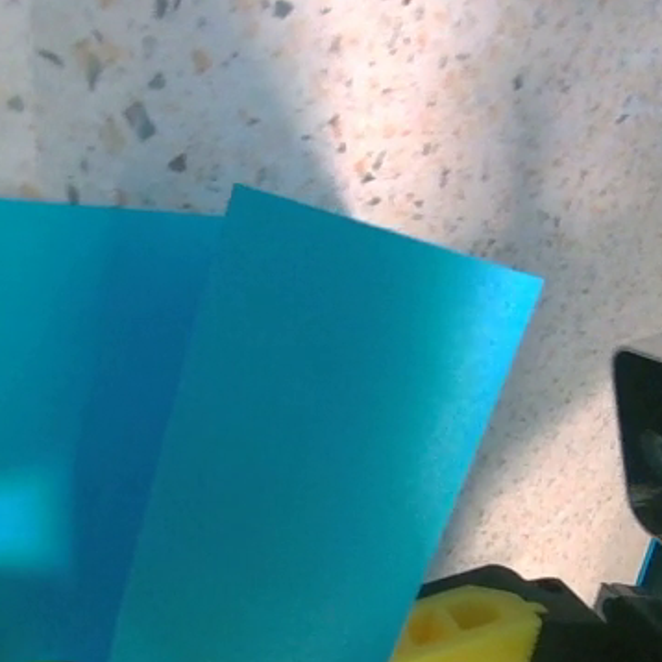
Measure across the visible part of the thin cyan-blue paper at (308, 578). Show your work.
Real size ≈ 3.3 cm
Opposite edges: (142, 529), (408, 608)
Apparent size = √((408 − 142)² + (608 − 529)²) = 277 px
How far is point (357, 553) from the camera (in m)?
0.079
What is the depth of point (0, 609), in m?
0.092
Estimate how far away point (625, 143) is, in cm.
21.2
